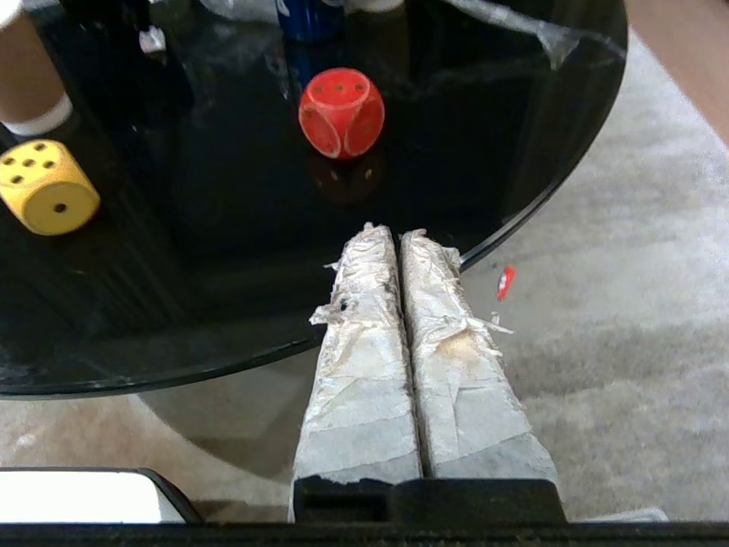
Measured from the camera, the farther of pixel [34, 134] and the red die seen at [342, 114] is pixel [34, 134].
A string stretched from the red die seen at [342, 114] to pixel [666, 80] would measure 102.9 cm.
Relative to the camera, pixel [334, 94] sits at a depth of 35.8 cm.
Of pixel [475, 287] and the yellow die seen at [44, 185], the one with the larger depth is pixel [475, 287].
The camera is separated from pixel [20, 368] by 29.8 cm.
